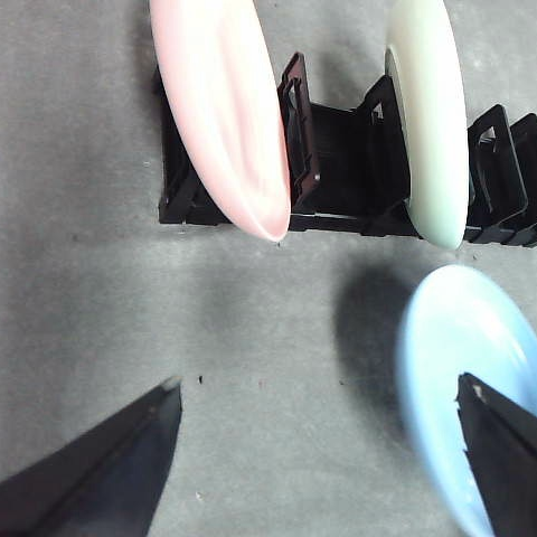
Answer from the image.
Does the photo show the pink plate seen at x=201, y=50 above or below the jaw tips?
above
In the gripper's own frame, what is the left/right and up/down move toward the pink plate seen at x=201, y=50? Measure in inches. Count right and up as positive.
[-2.2, 3.3]
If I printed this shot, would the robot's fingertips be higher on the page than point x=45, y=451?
yes
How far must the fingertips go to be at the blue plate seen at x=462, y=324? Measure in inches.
13.1
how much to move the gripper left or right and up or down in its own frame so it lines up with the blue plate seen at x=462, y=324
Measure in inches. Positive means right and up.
[4.7, -4.9]
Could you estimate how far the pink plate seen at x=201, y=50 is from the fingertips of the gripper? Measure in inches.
7.3
